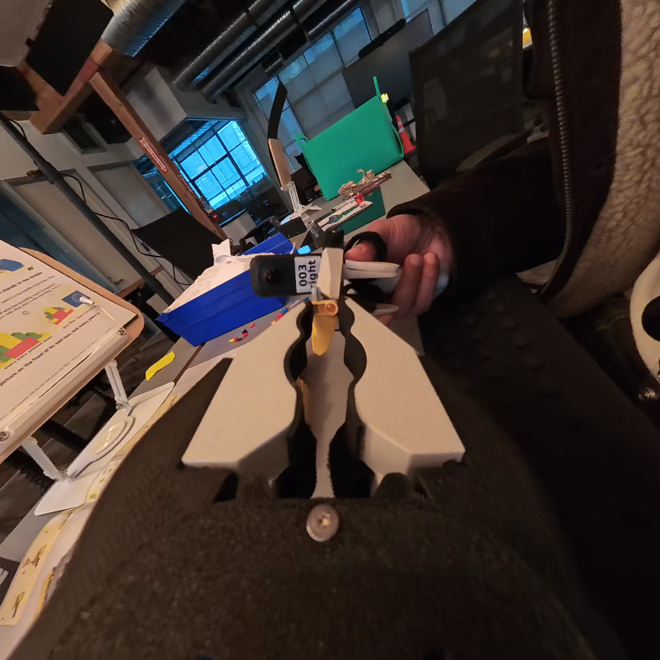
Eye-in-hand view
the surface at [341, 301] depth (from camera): 0.134 metres
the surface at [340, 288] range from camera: 0.171 metres
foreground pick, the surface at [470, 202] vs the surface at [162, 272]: The surface at [470, 202]
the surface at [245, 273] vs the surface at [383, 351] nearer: The surface at [383, 351]
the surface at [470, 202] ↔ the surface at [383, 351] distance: 0.232 metres
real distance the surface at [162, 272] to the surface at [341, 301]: 5.322 metres
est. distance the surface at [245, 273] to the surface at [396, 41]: 6.564 metres
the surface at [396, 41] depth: 4.755 metres
